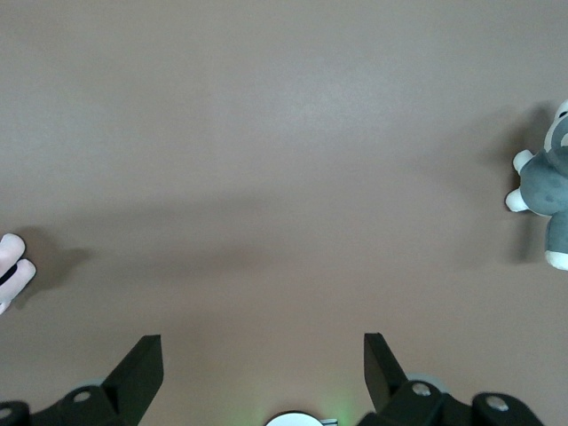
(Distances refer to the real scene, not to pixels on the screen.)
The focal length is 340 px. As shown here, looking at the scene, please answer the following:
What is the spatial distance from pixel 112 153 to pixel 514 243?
2.515 feet

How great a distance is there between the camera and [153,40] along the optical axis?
1.873ft

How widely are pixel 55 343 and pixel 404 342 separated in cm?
69.6

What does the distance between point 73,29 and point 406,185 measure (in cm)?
63.1

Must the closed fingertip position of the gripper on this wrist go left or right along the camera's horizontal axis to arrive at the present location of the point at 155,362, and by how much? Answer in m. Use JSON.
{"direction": "left", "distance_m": 0.044}

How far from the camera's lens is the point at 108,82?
58.2 centimetres

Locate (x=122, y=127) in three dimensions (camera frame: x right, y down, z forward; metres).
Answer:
(-0.285, -0.152, 0.597)

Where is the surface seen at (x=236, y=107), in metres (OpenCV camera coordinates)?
(-0.086, -0.185, 0.595)

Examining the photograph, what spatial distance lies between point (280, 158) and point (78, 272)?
438 millimetres

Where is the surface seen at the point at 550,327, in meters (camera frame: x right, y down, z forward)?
(0.539, 0.231, 0.693)

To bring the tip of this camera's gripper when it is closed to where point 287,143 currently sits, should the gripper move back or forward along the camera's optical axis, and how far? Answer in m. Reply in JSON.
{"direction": "forward", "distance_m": 0.446}

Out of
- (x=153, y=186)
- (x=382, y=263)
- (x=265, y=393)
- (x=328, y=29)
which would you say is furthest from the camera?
(x=265, y=393)

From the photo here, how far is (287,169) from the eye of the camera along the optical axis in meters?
0.619

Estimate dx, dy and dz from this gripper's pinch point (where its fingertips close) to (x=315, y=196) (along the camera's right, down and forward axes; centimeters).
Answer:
(6.4, -9.2, 46.6)

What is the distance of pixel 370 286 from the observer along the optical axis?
66.7cm

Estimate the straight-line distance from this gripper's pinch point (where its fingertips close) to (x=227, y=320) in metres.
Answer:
0.541

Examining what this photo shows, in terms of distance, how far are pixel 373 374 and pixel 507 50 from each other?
66.3 centimetres

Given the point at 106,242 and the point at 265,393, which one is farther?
the point at 265,393

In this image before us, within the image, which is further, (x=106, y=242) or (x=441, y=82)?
(x=106, y=242)

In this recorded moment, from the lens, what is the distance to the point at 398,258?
2.156 feet

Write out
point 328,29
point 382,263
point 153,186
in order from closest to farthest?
point 328,29 → point 153,186 → point 382,263

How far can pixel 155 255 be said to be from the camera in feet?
2.110

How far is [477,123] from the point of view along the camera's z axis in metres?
0.609

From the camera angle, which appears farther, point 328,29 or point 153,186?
point 153,186

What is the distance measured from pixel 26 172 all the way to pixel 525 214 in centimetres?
92.1

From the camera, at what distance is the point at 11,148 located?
59.9 cm

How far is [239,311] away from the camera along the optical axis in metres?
0.670
